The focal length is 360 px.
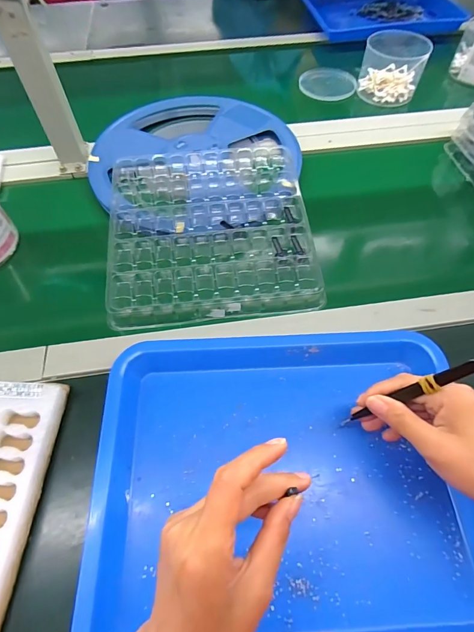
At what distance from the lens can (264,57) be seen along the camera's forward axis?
1.062 meters

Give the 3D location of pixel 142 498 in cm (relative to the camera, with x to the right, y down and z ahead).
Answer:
(-8.4, 16.2, 31.9)

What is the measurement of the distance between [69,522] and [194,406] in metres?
0.144

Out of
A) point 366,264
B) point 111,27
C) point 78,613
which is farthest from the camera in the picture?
point 366,264

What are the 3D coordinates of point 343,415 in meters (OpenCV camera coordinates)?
(0.105, 0.099, 0.356)

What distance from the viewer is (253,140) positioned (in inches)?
22.79

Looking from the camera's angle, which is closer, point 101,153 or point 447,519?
point 447,519

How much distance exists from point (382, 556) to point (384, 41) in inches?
30.61

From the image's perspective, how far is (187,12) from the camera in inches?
36.60

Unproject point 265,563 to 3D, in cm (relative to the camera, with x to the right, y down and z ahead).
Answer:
(1.6, 14.3, 20.8)

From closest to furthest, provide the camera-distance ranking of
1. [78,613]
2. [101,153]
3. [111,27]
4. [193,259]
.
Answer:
[78,613], [193,259], [101,153], [111,27]

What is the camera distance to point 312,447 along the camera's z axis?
0.343m

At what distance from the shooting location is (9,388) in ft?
1.147

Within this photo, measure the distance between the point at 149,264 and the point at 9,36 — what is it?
30.4cm

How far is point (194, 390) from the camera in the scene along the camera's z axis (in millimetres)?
368

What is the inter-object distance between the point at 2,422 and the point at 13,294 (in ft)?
0.893

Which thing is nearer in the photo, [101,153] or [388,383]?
[388,383]

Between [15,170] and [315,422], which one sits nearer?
[315,422]

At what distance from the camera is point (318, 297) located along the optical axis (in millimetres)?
424

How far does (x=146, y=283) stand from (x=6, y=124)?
0.698m

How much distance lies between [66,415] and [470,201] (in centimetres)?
64.3

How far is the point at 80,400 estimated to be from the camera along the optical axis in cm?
37.5

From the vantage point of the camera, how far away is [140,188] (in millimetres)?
494
